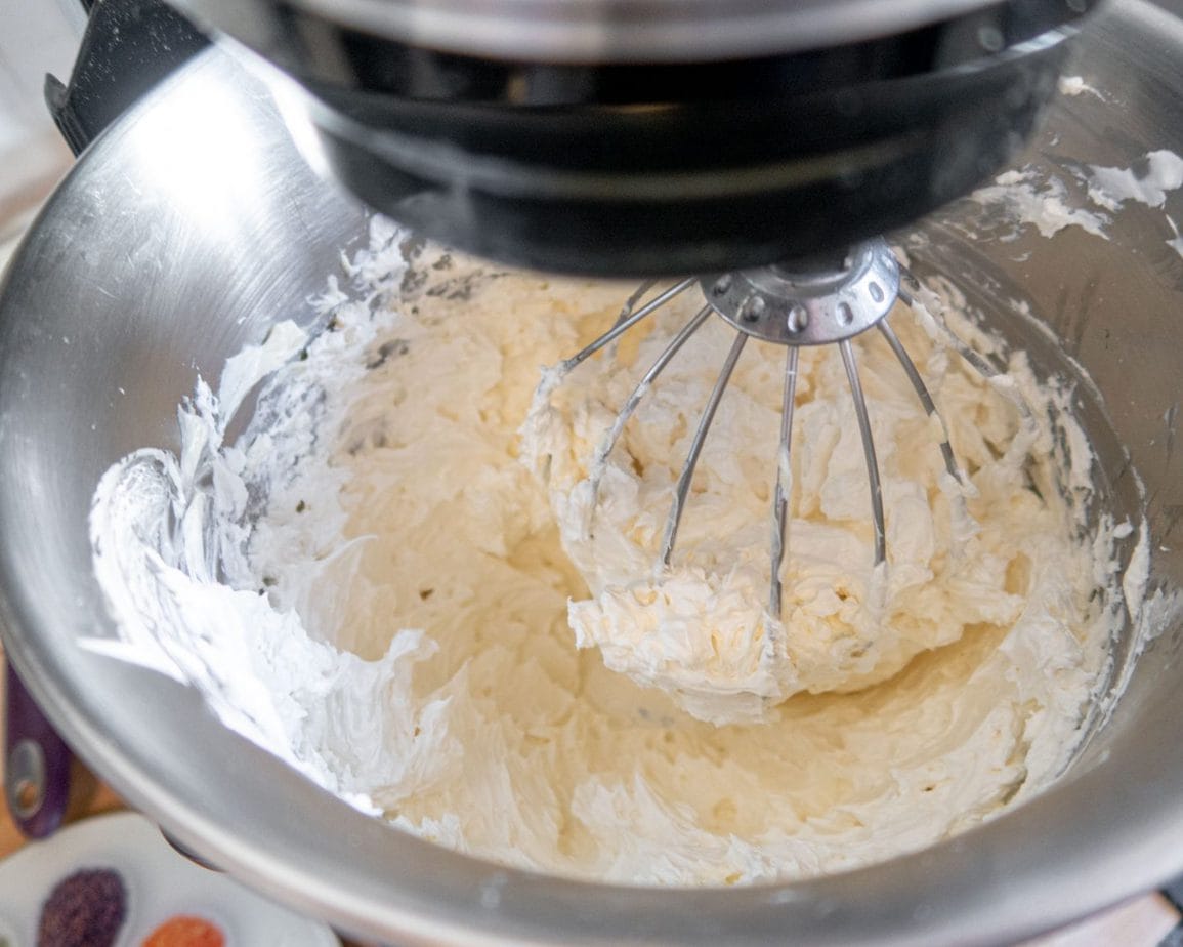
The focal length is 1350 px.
How far does the whisk wire at x=783, y=479 lie from the point of view of this shot (cm)? Roughly is fine. Don't use digits.
=> Thirty-two centimetres
Tell me the distance between the camera and the spot at pixel x=387, y=544. Give it in cm. Roughly is fine. Don't use digits.
=> Thirty-eight centimetres
Which has the lower depth value, the spot at pixel x=639, y=97 or the spot at pixel x=773, y=680?
=> The spot at pixel x=639, y=97
please estimate depth for the spot at pixel x=910, y=182
Give it in cm. Roughly is fine. Don't use digits.
=> Twenty centimetres
